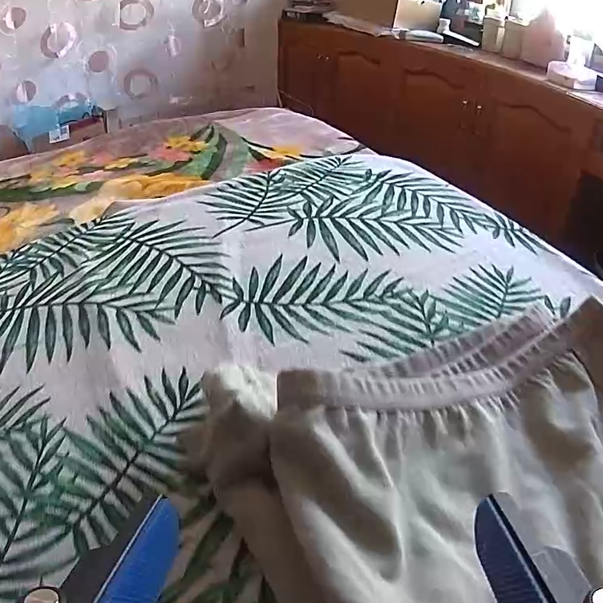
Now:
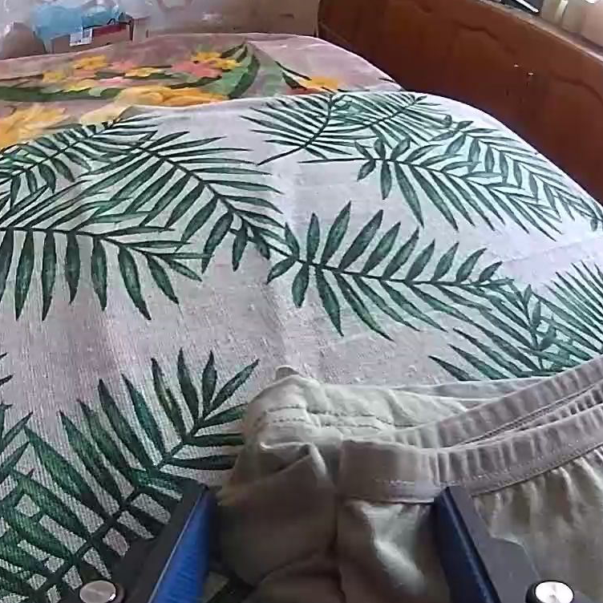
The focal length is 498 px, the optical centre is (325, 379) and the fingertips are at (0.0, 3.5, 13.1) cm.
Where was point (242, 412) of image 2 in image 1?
[205, 399]
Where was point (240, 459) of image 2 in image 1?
[202, 421]
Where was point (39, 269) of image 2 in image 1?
[61, 330]
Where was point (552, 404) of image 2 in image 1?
[435, 366]
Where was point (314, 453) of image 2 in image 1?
[242, 405]
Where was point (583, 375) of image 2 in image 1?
[465, 343]
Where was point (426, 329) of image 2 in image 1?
[338, 333]
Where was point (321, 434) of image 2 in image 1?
[254, 396]
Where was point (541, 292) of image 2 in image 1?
[437, 293]
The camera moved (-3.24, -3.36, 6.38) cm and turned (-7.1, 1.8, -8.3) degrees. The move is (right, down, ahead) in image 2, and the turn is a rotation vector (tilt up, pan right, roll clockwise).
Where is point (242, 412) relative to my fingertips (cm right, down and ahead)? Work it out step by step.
Same point in image 1: (205, 399)
Lens distortion: small
Without the rotation = (205, 399) rotated by (7.1, -1.8, 8.3) degrees = (191, 318)
Disparity in y = 318 − 412 = -94 px
Pixels from centre = 318 − 379 = -61 px
Depth = (focal length × move down − pixels from centre × move ahead) / disparity = (498 × (-3.36) − (-61) × 6.38) / (-94) = (-1673.28 − (-389.18)) / (-94) = -1284.1 / (-94) = 13.7 cm
Right of the camera = (x − centre x) × depth / focal length = (242 − 325) × 13.7 / 498 = -2.3 cm
Down from the camera = (y − centre y) × depth / focal length = (412 − 379) × 13.7 / 498 = 0.9 cm
From the fingertips = (right, down, depth) − fingertips = (-2.3, 0.9, 13.7) − (0.0, 3.5, 13.1) = (-2.3, -2.6, 0.6) cm
Between the fingers? no
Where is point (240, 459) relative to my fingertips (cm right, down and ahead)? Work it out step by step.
Same point in image 1: (202, 421)
Lens distortion: small
Without the rotation = (202, 421) rotated by (7.1, -1.8, 8.3) degrees = (185, 340)
Disparity in y = 340 − 459 = -119 px
Pixels from centre = 340 − 379 = -39 px
Depth = (focal length × move down − pixels from centre × move ahead) / disparity = (498 × (-3.36) − (-39) × 6.38) / (-119) = (-1673.28 − (-248.82)) / (-119) = -1424.46 / (-119) = 12.0 cm
Right of the camera = (x − centre x) × depth / focal length = (240 − 325) × 12.0 / 498 = -2.0 cm
Down from the camera = (y − centre y) × depth / focal length = (459 − 379) × 12.0 / 498 = 1.9 cm
From the fingertips = (right, down, depth) − fingertips = (-2.0, 1.9, 12.0) − (0.0, 3.5, 13.1) = (-2.0, -1.6, -1.1) cm
Between the fingers? maybe
